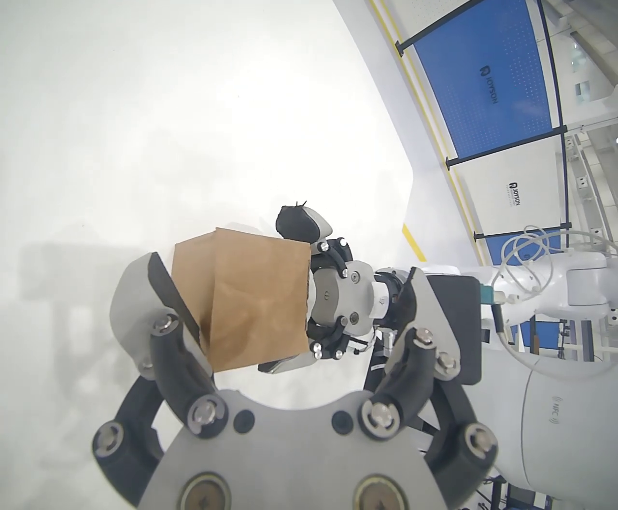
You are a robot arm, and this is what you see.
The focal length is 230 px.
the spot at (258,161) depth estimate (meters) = 0.254
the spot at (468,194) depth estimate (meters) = 3.169
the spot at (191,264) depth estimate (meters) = 0.153
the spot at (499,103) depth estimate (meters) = 2.184
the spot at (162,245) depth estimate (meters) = 0.183
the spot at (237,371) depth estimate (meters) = 0.221
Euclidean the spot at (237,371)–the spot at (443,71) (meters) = 3.253
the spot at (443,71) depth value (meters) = 2.217
